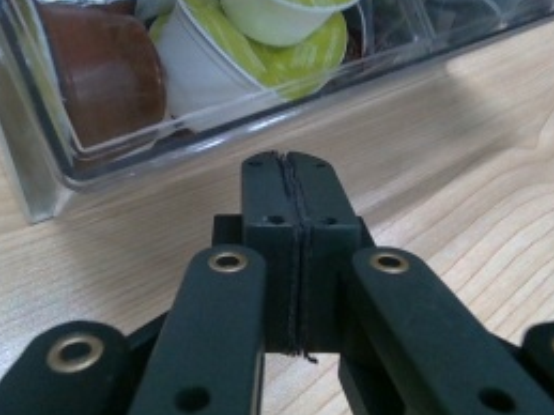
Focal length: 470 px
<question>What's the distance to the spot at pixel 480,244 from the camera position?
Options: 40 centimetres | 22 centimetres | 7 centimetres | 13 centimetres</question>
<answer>22 centimetres</answer>
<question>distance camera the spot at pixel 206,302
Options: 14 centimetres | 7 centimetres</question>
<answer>7 centimetres</answer>
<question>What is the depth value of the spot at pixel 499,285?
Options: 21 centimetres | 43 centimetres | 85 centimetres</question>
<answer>21 centimetres</answer>
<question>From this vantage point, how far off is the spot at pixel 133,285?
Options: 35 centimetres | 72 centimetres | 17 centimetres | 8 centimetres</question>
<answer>17 centimetres</answer>
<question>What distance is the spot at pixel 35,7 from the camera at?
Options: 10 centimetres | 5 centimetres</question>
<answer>10 centimetres</answer>
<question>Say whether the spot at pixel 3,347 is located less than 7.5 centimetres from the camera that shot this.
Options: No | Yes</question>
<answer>No</answer>
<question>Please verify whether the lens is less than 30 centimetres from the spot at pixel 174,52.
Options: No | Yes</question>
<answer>Yes</answer>
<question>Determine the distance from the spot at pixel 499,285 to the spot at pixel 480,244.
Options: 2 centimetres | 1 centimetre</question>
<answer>2 centimetres</answer>
